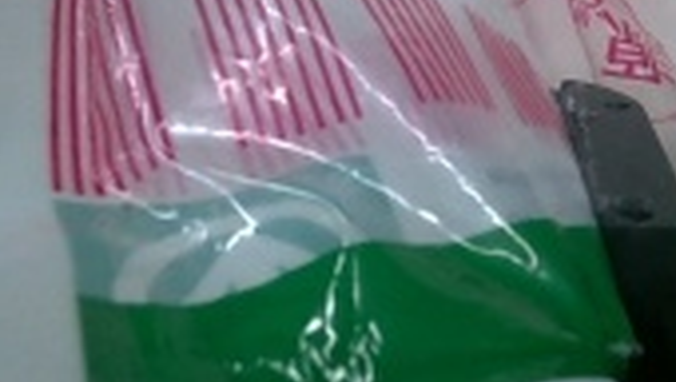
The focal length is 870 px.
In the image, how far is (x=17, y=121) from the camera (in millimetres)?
79

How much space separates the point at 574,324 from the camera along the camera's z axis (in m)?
0.07

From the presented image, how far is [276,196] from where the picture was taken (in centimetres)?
7.6

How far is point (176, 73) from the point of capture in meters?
0.08

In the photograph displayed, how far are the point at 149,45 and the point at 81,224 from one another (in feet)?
0.06

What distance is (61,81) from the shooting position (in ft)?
0.27

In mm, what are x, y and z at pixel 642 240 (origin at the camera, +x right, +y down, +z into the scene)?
(28, 5, 77)

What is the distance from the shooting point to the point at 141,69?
8.1cm

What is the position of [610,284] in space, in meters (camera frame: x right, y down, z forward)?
(0.025, 0.009, 0.077)

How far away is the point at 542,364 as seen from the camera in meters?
0.07

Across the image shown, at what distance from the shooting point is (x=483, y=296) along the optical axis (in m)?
0.07

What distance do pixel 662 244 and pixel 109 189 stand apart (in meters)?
0.05

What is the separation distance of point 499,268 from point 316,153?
0.02 metres

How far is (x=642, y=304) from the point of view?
76 mm

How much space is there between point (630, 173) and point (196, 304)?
0.04 metres

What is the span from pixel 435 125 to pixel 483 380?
25mm

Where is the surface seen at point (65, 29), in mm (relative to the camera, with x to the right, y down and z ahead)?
(-24, -15, 83)
